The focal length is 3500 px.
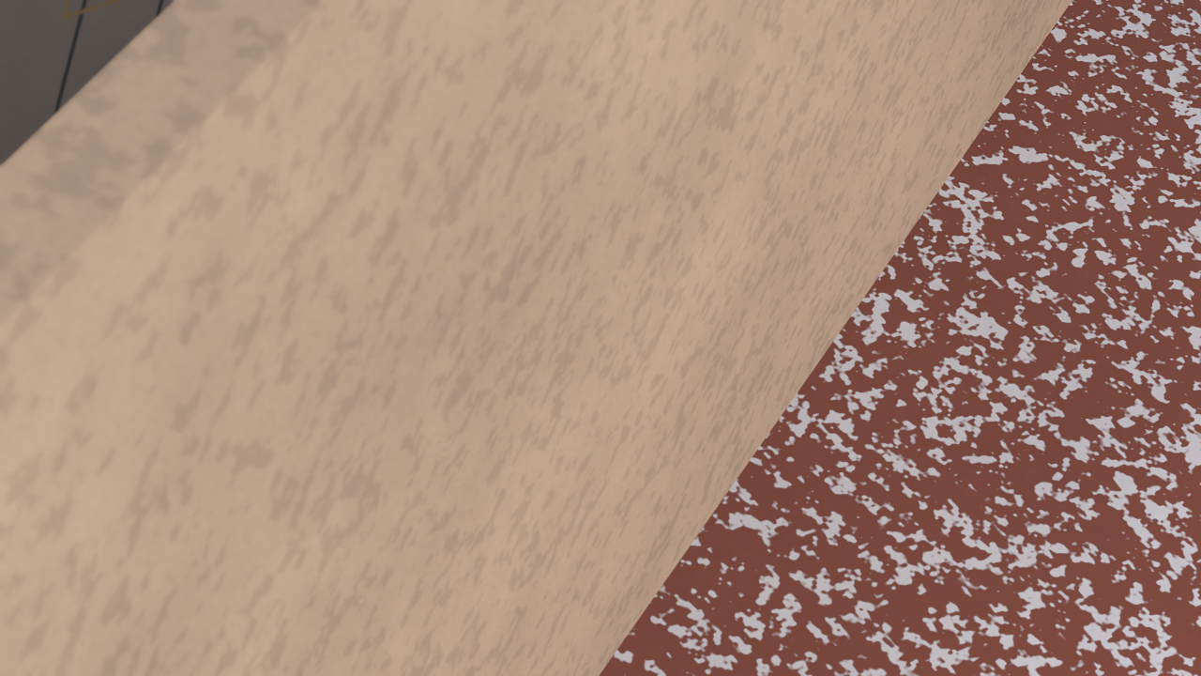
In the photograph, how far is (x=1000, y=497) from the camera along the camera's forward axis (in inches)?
22.68

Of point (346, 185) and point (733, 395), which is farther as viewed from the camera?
point (733, 395)

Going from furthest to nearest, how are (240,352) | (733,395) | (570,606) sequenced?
(733,395), (570,606), (240,352)

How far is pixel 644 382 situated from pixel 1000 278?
15.6cm

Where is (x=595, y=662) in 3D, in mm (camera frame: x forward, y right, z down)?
(528, -1, 49)

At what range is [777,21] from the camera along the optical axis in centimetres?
45.1

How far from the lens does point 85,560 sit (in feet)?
0.984

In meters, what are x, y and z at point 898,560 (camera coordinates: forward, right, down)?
(0.562, 0.048, 0.036)

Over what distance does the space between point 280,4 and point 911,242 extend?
33.6 centimetres

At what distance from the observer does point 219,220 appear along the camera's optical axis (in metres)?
0.293

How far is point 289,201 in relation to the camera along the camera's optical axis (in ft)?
1.009

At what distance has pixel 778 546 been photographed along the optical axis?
0.560 m

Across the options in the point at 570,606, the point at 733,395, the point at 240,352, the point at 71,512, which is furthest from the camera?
the point at 733,395

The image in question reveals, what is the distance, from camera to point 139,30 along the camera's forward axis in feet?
1.399

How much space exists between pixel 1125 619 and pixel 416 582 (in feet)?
0.615

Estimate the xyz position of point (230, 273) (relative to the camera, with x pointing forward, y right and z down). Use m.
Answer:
(0.302, -0.032, -0.006)

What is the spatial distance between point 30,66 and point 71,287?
0.150 meters

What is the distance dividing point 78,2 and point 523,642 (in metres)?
0.114

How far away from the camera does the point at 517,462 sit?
1.401 ft

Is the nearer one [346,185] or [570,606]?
[346,185]

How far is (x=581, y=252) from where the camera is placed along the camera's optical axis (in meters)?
0.410

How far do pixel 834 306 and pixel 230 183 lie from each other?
0.981 feet

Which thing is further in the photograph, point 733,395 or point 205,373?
point 733,395
